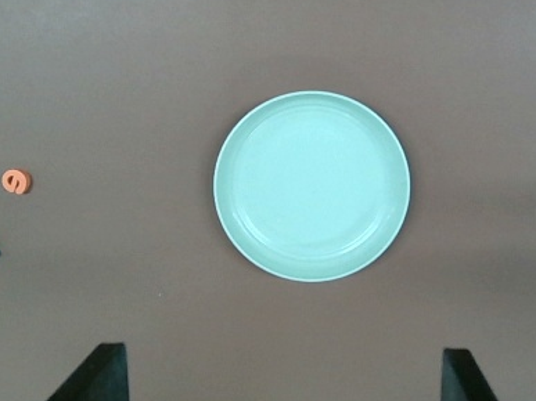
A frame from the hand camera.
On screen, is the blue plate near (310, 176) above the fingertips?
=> Yes.
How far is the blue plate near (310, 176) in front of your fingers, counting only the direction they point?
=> 40.0 centimeters.
